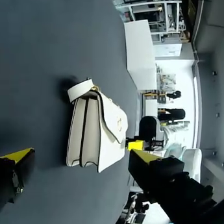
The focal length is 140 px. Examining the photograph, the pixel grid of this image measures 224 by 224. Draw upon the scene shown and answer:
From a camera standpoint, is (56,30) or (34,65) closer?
(34,65)

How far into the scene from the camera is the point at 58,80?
20.2cm

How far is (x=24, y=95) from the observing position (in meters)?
0.142

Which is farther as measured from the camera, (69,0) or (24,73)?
(69,0)

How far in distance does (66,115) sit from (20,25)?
0.536 feet

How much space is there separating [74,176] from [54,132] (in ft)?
0.388

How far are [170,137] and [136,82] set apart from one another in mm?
427

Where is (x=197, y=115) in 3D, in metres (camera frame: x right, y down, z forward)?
(3.422, 0.200, 4.708)

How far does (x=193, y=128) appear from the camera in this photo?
4810 millimetres

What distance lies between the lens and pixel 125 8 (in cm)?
263.3

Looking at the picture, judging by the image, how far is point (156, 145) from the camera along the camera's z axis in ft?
1.348

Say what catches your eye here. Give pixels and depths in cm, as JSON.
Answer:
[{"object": "bag", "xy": [95, 135], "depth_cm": 21.4}]

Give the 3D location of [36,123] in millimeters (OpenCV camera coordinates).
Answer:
(-100, 17, 162)

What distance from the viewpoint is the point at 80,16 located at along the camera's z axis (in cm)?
25.6

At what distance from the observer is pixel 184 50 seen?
15.677 ft

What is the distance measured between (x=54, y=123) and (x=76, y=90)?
62mm

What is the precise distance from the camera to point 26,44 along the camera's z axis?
0.447 feet

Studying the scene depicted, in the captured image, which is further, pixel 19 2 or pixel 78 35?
pixel 78 35
